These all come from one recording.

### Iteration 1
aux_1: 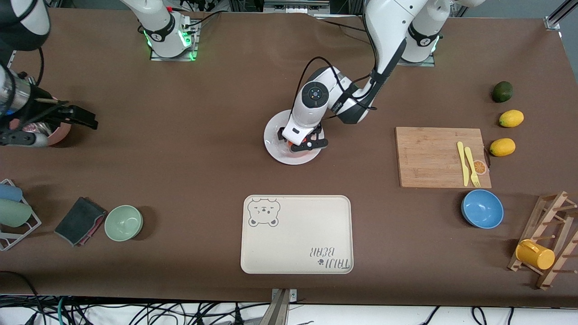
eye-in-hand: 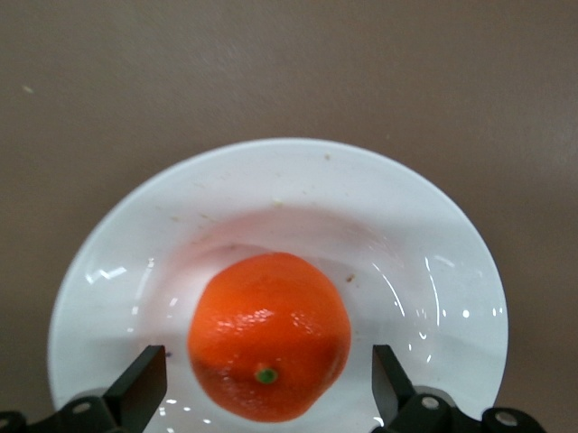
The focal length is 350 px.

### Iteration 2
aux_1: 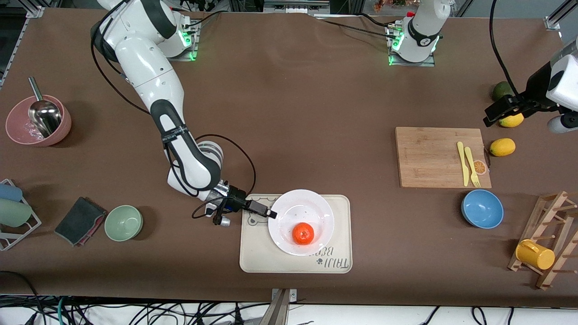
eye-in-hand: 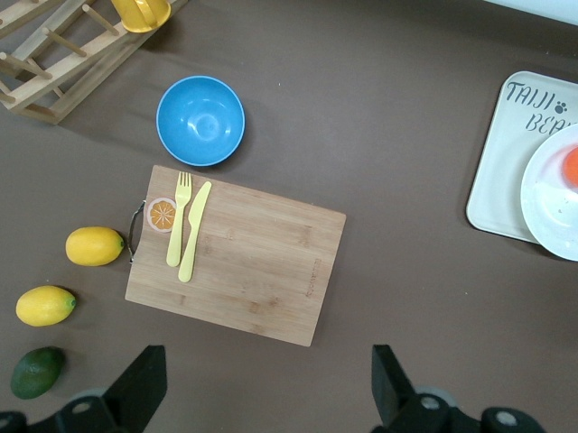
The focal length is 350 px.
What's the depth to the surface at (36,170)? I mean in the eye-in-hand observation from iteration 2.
From the look of it, the surface at (36,170) is 23.2 inches from the camera.
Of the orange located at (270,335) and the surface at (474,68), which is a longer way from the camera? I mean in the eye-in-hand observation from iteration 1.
Ranking the orange located at (270,335) and the surface at (474,68) by depth, the farther comes out as the surface at (474,68).
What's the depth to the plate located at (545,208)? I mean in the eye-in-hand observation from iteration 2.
The plate located at (545,208) appears at a camera distance of 23.1 inches.
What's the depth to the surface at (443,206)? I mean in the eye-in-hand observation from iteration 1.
From where the picture was taken, the surface at (443,206) is about 6.5 inches away.
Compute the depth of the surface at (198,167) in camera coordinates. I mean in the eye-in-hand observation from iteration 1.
Looking through the camera, the surface at (198,167) is about 6.1 inches away.
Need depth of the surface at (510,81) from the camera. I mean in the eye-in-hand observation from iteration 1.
In camera coordinates, the surface at (510,81) has a depth of 7.3 inches.
